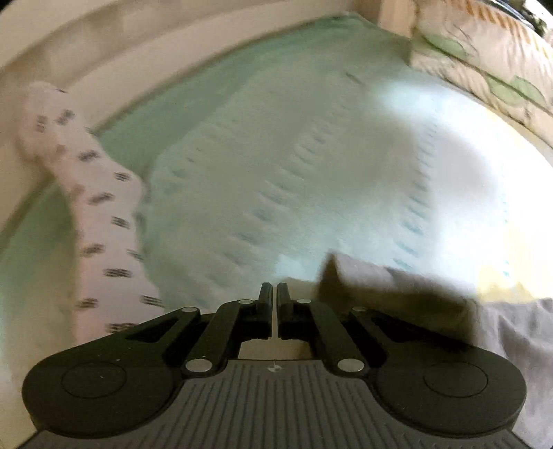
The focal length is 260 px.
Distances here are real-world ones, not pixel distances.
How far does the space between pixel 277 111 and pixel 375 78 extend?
0.832 ft

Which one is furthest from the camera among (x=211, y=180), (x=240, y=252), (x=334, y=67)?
(x=334, y=67)

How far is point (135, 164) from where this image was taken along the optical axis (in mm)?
265

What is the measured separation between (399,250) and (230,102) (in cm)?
30.1

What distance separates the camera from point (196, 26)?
1.009 feet

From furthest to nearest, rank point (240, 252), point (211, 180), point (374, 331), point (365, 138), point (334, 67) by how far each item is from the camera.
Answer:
point (334, 67)
point (365, 138)
point (211, 180)
point (240, 252)
point (374, 331)

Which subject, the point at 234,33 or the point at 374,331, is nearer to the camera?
the point at 374,331

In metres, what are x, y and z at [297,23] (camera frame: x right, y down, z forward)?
(0.055, -0.564, 0.501)

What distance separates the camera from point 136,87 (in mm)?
299

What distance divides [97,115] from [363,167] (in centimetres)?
36.3

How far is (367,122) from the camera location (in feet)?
1.079

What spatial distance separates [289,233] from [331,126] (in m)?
0.179

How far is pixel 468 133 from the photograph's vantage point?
0.342m

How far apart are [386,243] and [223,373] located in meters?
0.210

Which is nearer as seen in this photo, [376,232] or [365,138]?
[376,232]

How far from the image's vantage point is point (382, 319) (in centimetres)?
8.4

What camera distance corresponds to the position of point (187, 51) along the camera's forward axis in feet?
1.090

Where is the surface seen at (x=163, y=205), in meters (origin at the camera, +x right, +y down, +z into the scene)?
(-0.113, -0.034, 0.243)

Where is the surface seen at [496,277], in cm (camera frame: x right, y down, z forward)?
(24.7, 4.3, 21.0)

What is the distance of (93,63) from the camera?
21.3cm

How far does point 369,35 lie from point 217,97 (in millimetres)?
611

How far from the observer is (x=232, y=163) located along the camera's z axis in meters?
0.276

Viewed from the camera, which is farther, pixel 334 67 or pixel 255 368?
pixel 334 67
